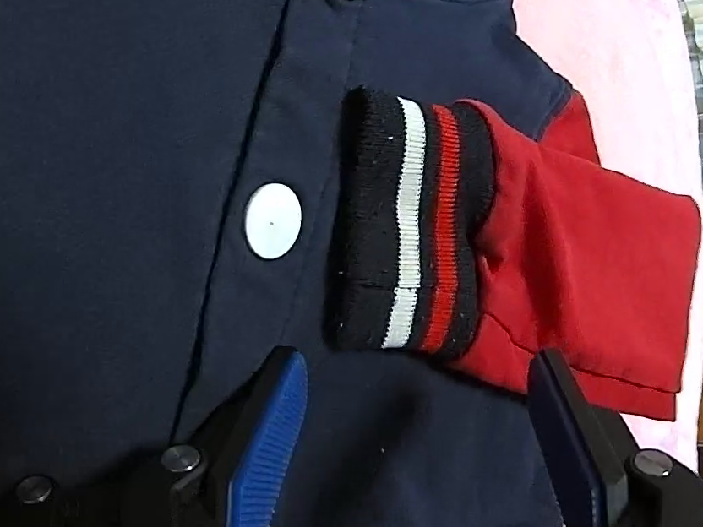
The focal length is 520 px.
From the viewpoint of someone looking out from the camera, is the navy garment at pixel column 44, row 17 on their left or right? -> left
If a hand at the photo's centre retreats from the navy garment at pixel column 44, row 17, does it go right or left? -> right
